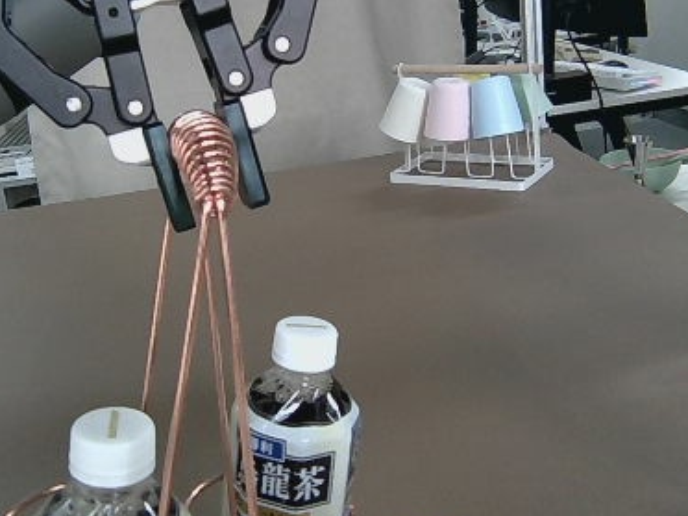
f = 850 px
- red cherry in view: No
- coiled handle pixel: (206, 148)
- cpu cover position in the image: Not in frame
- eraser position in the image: Not in view
